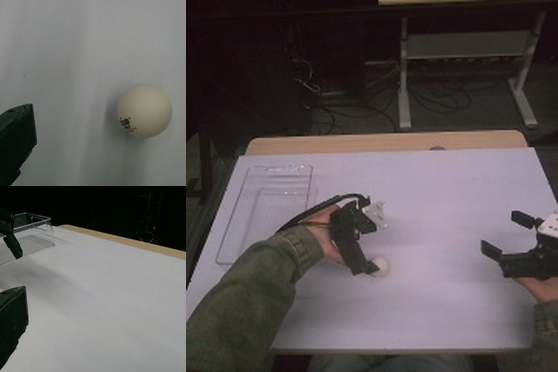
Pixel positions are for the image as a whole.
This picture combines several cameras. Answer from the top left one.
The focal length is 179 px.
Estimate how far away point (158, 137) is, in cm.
15.4
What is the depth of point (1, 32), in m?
0.172
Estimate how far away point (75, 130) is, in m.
0.157
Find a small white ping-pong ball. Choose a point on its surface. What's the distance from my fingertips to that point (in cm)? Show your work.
Where the fingertips would meet: pixel (121, 110), depth: about 11.4 cm
Small white ping-pong ball: pixel (144, 110), depth: about 11.9 cm
Forward = object depth - fingertip depth = 11.9 - 11.4 = 0.5 cm
Right of the fingertips: about 1.6 cm
Down from the fingertips: about 0.1 cm
Straight-line distance = sqrt(forward^2 + right^2 + down^2) = sqrt(0.5^2 + 1.6^2 + 0.1^2) = 1.7 cm
